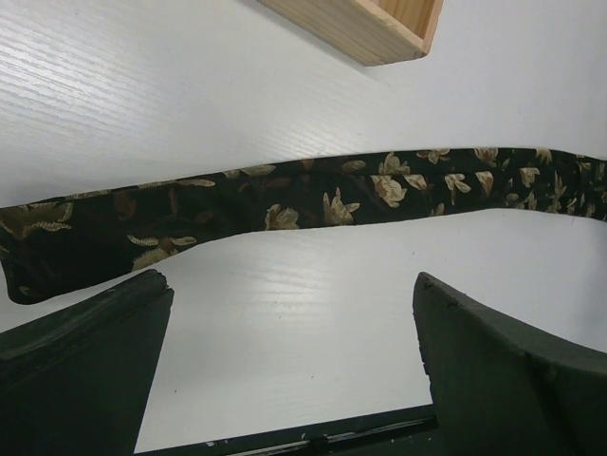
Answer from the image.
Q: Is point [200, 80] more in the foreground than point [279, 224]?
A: yep
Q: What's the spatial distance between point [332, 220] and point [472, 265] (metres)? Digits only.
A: 0.183
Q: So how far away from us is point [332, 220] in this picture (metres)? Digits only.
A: 0.261
